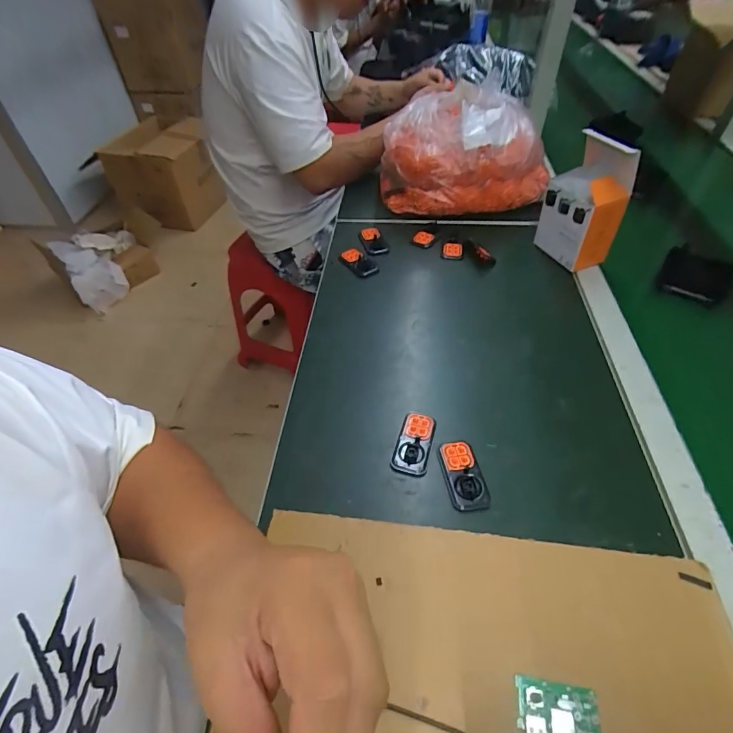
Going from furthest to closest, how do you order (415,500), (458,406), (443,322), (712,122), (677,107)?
(677,107), (712,122), (443,322), (458,406), (415,500)

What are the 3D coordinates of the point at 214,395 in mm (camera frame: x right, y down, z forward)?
(-598, 115, 1628)

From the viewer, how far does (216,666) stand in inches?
6.94

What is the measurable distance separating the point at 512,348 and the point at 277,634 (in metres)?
0.48

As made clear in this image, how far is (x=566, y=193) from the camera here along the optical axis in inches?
23.38

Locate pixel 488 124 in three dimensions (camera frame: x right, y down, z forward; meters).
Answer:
(0.196, -0.389, 0.663)

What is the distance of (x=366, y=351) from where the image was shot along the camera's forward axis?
55.1cm

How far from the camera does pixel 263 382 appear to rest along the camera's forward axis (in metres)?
1.59

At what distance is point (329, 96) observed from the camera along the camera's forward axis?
3.509ft

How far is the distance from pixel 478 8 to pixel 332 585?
1599mm

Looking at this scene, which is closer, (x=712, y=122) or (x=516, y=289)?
(x=516, y=289)

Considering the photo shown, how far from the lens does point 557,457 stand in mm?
451

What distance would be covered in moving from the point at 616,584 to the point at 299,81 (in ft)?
2.81

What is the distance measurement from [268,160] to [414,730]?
938 millimetres

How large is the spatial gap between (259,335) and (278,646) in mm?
1676

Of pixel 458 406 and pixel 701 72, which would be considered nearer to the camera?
pixel 458 406

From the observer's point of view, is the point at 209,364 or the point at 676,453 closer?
the point at 676,453

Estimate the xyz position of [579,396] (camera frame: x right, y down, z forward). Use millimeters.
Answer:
(261, 37, 505)

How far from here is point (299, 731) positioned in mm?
139

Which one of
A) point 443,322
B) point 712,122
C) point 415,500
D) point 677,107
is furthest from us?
point 677,107

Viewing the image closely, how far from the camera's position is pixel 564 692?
30.1cm

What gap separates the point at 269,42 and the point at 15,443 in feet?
2.55

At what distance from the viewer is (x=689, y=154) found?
3.349 ft
